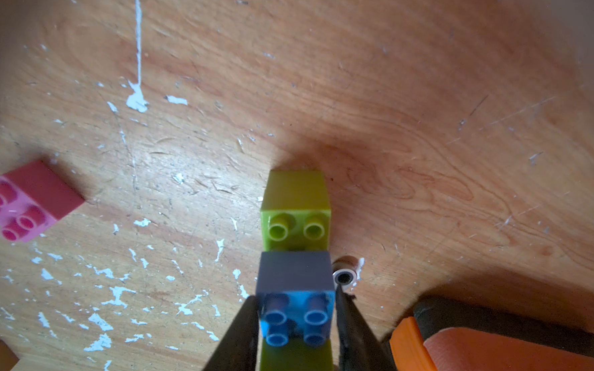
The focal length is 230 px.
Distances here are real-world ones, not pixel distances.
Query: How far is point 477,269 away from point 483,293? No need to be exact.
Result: 3 cm
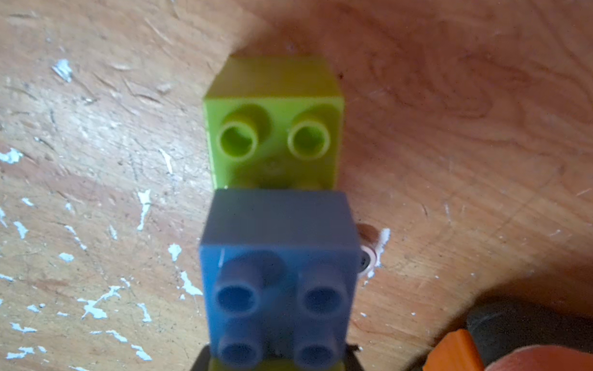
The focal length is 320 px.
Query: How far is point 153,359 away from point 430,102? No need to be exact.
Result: 19 cm
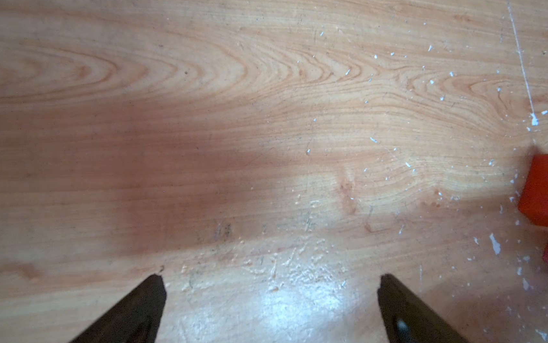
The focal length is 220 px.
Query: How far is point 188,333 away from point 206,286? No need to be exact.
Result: 3 cm
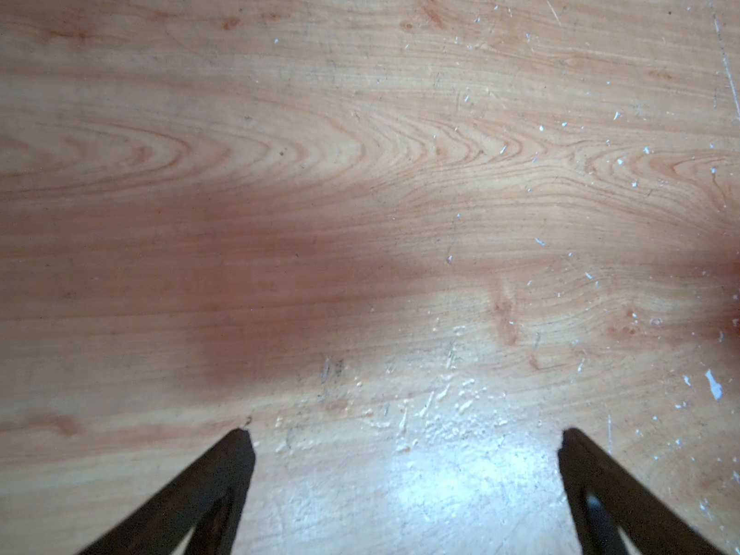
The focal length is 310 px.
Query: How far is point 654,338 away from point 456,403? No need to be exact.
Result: 14 cm
